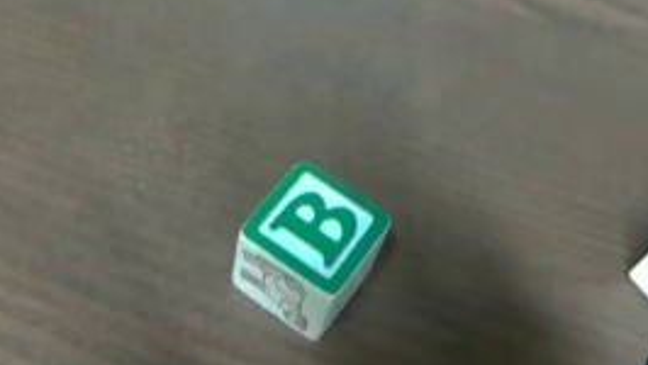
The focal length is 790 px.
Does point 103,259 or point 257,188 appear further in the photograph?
point 257,188

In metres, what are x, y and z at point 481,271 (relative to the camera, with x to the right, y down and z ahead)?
(0.046, 0.026, 0.244)

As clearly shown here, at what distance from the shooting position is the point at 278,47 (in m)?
0.277

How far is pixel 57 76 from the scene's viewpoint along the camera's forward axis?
25.5cm

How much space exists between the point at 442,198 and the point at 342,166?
0.033 meters

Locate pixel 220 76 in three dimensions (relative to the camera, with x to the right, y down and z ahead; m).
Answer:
(-0.036, -0.036, 0.266)

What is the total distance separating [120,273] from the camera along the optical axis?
0.224m

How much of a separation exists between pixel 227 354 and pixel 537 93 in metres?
0.145

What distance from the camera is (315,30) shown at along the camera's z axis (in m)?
0.284

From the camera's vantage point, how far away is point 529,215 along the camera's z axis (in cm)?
25.7

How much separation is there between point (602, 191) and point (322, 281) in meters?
0.115

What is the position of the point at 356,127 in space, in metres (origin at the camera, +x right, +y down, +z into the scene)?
(0.010, -0.019, 0.264)

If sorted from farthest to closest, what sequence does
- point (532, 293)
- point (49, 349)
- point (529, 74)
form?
1. point (529, 74)
2. point (532, 293)
3. point (49, 349)

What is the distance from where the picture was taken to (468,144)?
268mm

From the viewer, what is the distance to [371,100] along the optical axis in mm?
271

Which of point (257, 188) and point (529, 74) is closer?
point (257, 188)

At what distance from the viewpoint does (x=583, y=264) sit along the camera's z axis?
25.1 centimetres

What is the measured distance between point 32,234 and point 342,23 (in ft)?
0.435

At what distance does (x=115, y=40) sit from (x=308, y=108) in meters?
0.071

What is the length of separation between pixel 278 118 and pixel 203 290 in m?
0.065

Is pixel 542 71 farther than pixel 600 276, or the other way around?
pixel 542 71

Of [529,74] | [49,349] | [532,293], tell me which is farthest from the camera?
[529,74]

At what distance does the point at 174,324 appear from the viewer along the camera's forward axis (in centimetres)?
21.9
